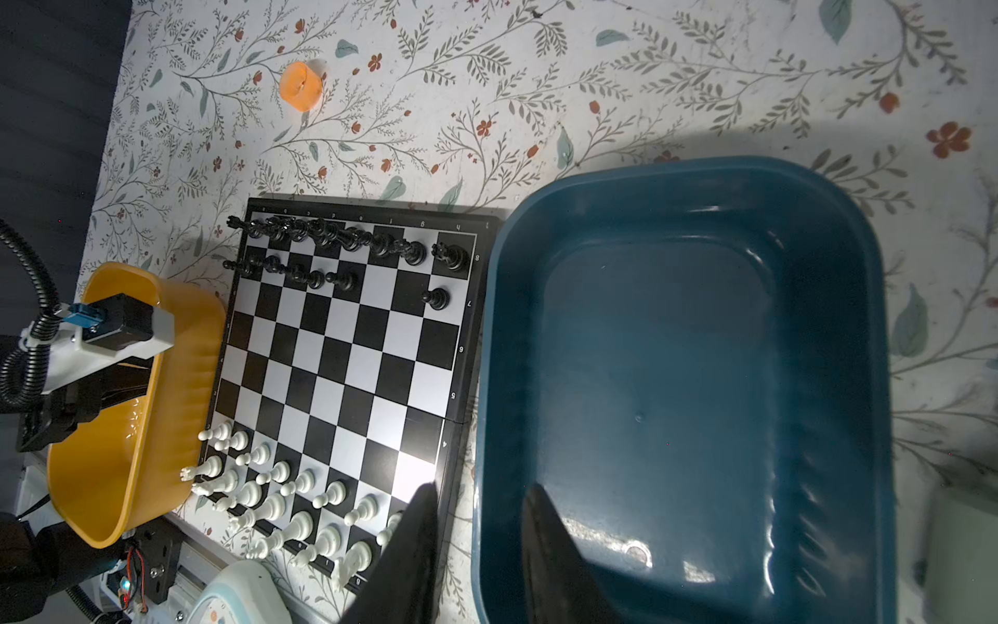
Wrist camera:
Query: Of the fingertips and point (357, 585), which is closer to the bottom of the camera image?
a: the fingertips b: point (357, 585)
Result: b
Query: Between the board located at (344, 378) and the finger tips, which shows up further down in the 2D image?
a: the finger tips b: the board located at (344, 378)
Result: a
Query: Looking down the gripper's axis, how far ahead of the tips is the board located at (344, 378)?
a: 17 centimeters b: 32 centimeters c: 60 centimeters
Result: a
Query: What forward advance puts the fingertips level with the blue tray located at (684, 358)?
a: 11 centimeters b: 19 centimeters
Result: a
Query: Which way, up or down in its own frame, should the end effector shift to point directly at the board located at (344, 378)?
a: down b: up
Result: a
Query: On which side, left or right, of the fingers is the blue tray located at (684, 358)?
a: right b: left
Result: a
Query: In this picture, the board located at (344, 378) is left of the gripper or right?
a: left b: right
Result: a
